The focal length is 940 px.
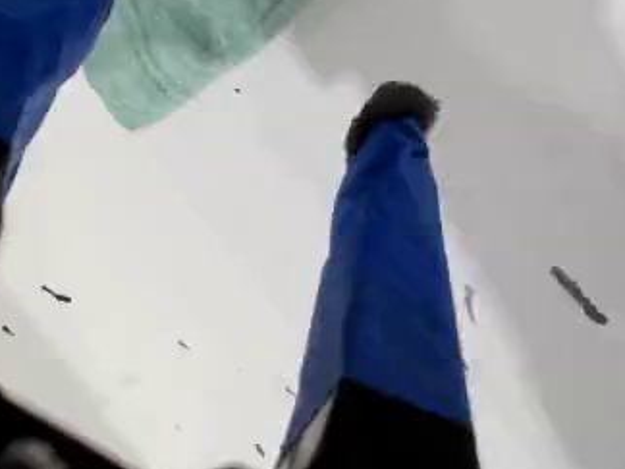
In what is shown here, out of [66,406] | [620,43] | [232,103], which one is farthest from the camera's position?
[66,406]

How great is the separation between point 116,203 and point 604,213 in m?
0.13

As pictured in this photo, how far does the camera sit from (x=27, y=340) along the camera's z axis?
0.30 meters

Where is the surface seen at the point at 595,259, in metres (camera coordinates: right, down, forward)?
(0.059, 0.005, 0.195)

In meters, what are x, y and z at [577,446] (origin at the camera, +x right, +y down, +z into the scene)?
(0.062, 0.049, 0.222)

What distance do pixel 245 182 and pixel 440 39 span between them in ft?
0.22

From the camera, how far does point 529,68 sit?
181 millimetres

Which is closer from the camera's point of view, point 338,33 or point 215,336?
point 338,33

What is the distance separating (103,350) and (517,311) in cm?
13.5

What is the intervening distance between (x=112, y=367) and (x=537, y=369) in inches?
5.31

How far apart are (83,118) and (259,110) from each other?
0.180 feet

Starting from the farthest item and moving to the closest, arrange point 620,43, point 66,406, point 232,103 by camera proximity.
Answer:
point 66,406, point 232,103, point 620,43

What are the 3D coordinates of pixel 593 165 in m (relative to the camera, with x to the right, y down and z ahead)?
(0.056, -0.014, 0.185)

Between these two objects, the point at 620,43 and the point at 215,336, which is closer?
the point at 620,43

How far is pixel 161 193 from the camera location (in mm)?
246

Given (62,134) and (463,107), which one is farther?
(62,134)

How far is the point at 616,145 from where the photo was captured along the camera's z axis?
180 mm

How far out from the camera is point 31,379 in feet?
1.03

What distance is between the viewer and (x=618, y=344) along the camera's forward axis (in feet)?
0.66

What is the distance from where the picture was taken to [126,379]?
0.29 meters

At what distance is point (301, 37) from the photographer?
20.2 centimetres

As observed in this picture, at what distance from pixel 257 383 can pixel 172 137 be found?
2.92 inches

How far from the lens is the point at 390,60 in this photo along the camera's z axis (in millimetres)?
195
